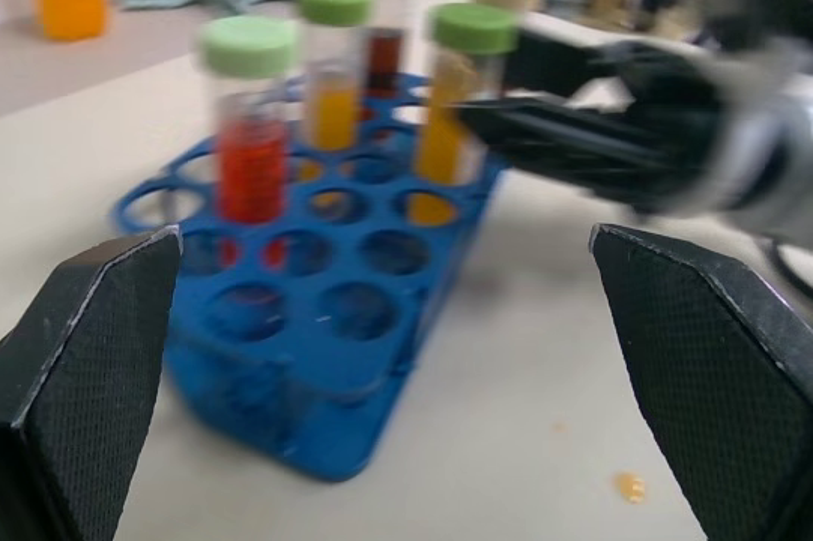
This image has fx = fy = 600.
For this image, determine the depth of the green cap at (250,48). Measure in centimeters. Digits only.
19.9
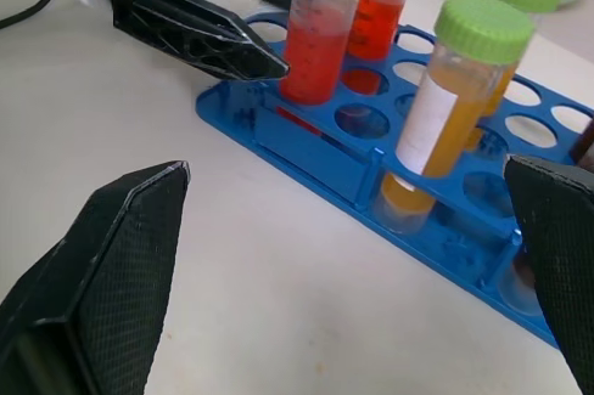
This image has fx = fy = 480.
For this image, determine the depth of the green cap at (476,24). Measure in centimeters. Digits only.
17.1
